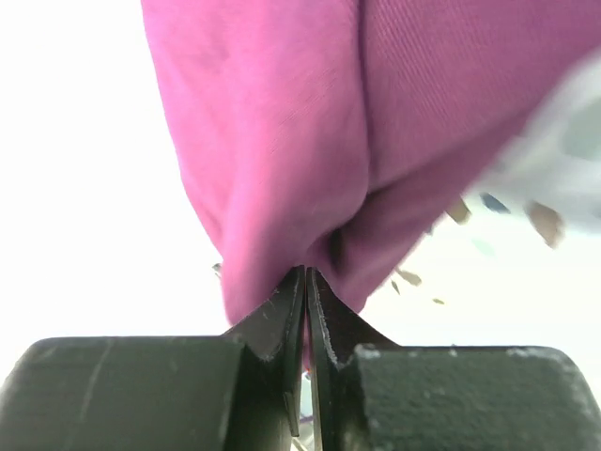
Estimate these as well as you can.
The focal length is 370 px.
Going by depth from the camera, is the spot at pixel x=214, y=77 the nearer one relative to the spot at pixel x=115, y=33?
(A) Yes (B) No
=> A
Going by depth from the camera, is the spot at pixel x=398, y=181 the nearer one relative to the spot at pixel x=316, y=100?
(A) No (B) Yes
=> A
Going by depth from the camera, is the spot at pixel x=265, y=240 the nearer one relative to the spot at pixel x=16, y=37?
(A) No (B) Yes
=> B
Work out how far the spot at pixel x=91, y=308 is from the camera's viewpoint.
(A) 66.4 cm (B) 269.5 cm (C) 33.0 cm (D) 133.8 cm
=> A
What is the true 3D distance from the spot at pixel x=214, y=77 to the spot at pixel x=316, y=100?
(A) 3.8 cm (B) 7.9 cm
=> B
